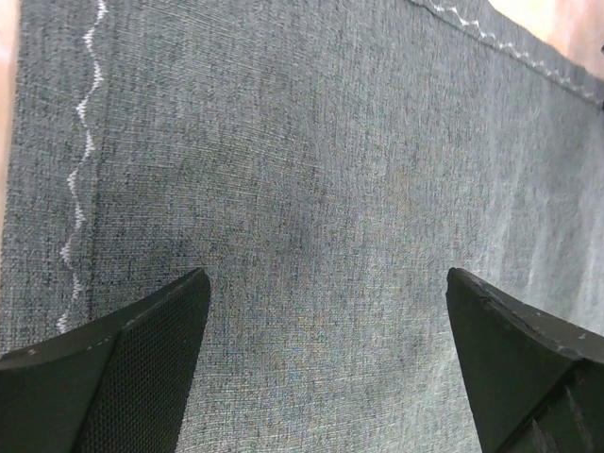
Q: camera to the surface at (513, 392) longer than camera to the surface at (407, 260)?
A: nope
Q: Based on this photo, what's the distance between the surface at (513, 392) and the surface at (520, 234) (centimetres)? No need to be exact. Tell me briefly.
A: Around 22 cm, point to point.
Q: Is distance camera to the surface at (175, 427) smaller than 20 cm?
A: yep
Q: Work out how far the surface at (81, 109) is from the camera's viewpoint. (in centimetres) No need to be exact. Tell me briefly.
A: Around 14 cm.
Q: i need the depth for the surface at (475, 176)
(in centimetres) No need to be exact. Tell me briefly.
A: Maybe 25 cm.
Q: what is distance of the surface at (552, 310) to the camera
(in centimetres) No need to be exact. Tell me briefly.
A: 30 cm, roughly.
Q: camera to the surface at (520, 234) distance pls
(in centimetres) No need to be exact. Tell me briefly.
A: It's about 28 cm away.
